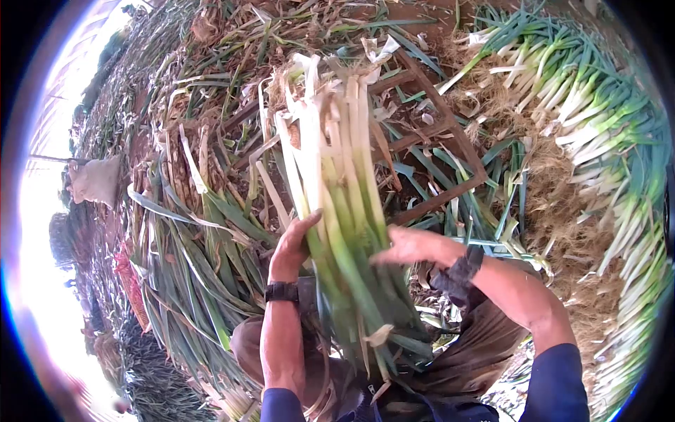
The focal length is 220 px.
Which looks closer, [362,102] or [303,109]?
[303,109]

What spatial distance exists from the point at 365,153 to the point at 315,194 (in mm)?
149

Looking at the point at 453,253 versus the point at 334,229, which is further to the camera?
the point at 334,229

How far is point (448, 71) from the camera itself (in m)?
0.767

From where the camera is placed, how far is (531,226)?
0.694 metres

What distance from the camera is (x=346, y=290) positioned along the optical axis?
1.300ft

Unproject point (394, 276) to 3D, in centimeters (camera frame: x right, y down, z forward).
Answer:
(8.5, 12.5, 41.8)

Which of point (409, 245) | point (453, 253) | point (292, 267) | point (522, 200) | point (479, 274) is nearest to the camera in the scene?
point (479, 274)

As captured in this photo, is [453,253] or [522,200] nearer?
[453,253]

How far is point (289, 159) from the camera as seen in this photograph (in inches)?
18.03

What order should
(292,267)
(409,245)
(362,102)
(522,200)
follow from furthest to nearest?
(522,200), (362,102), (292,267), (409,245)

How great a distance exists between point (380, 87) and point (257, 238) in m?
0.519

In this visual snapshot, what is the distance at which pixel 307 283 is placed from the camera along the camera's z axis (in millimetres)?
380

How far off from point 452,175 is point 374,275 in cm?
56.8

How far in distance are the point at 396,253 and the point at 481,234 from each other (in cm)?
51.4

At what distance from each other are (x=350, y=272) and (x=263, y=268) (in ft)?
0.780

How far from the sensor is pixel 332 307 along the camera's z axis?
0.417 meters

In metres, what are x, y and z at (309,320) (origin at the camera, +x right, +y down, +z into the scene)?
(-0.111, 0.269, 0.499)

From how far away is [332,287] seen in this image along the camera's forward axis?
0.416 m

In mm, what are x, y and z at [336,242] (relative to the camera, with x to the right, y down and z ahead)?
(-32, 55, 420)

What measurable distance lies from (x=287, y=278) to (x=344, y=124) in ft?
1.239

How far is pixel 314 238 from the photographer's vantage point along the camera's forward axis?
431 mm

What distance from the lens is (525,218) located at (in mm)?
703
